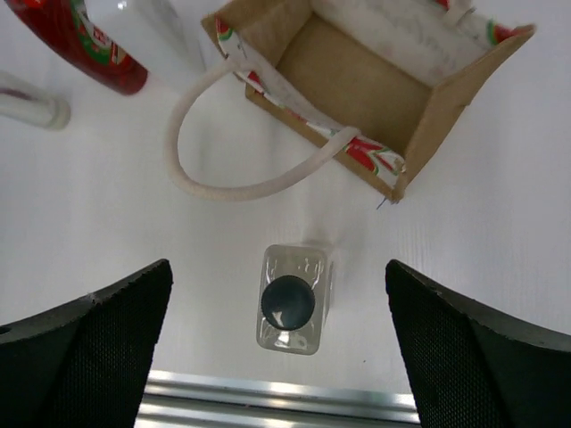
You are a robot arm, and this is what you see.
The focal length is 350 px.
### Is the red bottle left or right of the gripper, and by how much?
Left by 0.210 meters.

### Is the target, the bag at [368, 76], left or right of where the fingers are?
Right.

